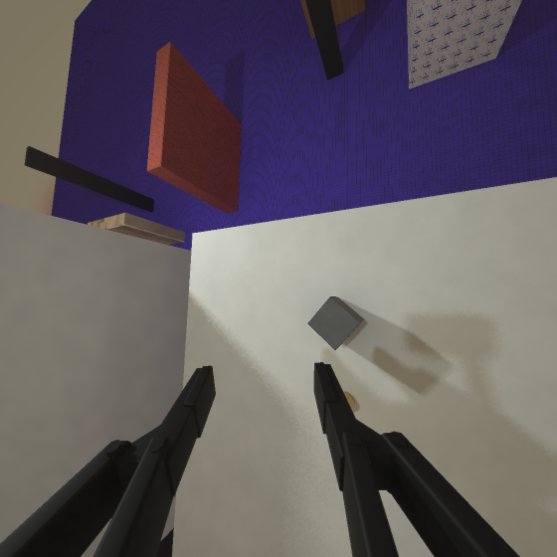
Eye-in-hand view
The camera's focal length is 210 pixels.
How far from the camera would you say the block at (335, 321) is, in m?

The block at (335, 321) has a depth from the camera of 0.262 m.

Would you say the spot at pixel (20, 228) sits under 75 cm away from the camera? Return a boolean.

True

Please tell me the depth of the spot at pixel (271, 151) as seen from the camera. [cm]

In this image, the depth of the spot at pixel (271, 151) is roughly 150.7 cm.

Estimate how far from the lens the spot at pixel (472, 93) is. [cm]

Along the camera's viewing axis, the spot at pixel (472, 93) is 100.8 cm out.

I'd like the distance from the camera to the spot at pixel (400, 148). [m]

The estimated depth of the spot at pixel (400, 148) from the camera is 1.130 m.

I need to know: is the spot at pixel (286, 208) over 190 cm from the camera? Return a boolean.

False

